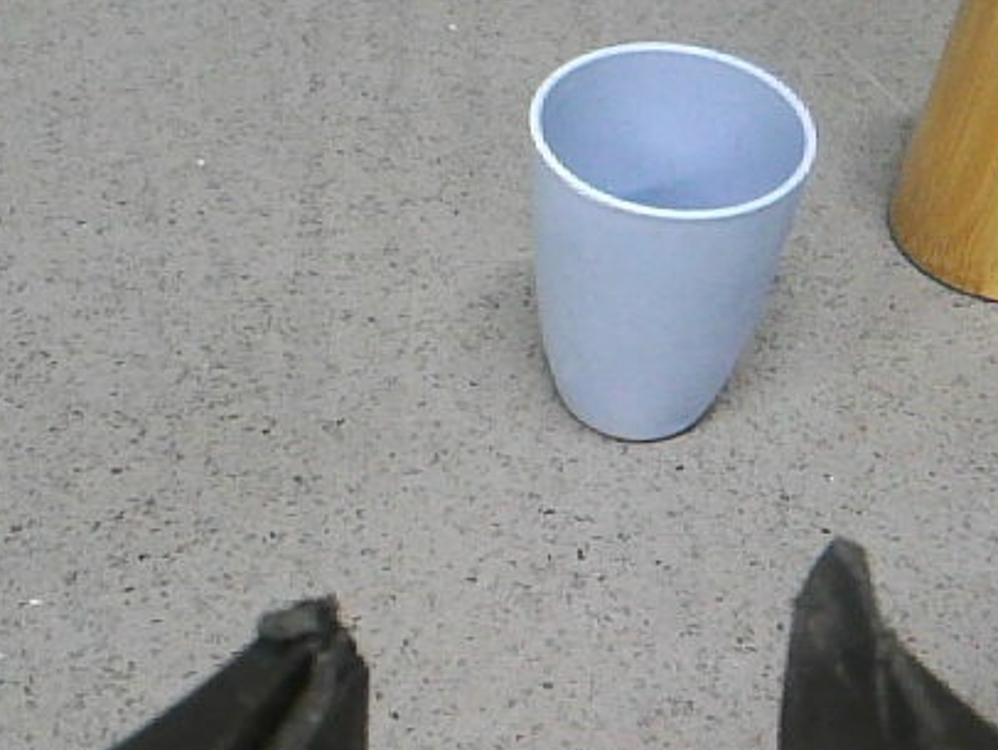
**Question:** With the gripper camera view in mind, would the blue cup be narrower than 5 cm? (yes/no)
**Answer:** no

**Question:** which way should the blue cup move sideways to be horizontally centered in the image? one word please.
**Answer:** left

